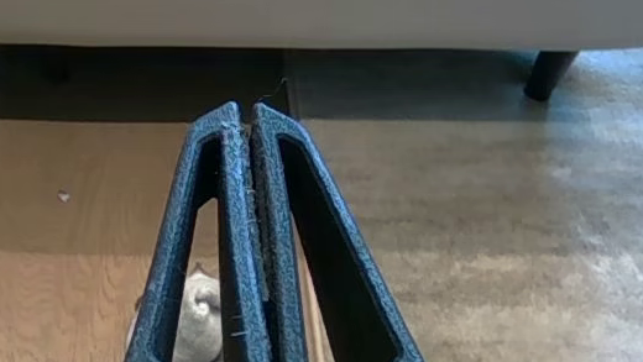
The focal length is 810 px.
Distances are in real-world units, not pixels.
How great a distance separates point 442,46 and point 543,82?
0.223 m

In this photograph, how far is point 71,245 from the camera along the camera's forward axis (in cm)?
89.5

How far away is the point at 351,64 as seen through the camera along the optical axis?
3.743ft

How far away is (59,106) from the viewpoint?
1028mm

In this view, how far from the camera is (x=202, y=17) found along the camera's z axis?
0.892 meters

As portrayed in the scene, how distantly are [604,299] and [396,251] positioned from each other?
22.7 cm

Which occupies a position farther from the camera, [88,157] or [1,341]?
[88,157]

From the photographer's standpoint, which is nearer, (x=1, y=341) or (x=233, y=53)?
(x=1, y=341)

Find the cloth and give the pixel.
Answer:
(198, 324)

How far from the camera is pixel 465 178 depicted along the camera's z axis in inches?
40.72

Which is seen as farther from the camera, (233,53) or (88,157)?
(233,53)

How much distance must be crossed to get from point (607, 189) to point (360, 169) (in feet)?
0.988

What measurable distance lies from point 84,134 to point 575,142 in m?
0.629

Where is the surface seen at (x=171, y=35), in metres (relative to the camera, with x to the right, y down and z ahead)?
(-0.172, -0.166, 0.905)

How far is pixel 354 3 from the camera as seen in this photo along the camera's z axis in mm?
903

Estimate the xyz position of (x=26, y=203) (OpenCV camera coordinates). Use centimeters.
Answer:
(-35.2, 2.7, 92.3)

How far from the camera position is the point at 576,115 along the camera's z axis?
1.139m

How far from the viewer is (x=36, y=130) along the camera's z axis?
3.272 feet
